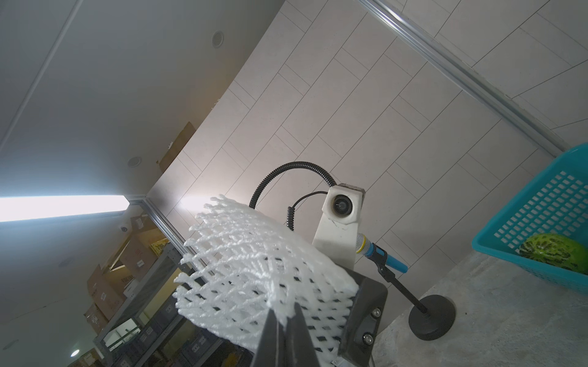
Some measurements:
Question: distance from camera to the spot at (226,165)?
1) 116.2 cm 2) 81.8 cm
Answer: 2

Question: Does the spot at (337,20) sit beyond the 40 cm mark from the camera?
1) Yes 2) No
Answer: 1

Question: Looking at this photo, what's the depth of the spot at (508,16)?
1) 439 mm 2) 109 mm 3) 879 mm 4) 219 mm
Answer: 1

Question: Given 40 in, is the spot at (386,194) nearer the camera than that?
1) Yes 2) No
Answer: 1

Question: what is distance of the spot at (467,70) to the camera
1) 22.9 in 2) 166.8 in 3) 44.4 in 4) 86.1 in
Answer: 1

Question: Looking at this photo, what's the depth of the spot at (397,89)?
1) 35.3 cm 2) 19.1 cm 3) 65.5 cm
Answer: 3

